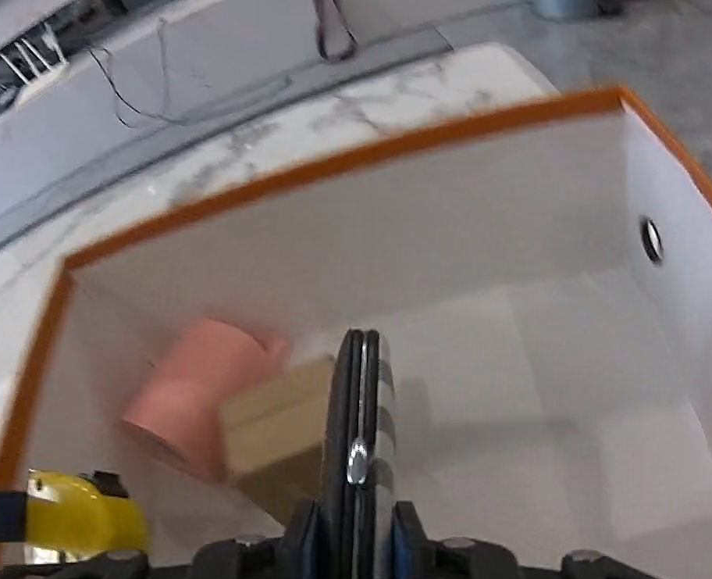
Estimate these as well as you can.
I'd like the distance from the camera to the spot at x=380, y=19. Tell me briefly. About 161 cm.
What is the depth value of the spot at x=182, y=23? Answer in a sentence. The spot at x=182, y=23 sits about 152 cm away.
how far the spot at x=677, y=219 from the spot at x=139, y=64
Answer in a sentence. It's about 168 cm.
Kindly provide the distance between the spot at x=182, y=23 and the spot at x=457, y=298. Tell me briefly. Best guess: 153 cm.
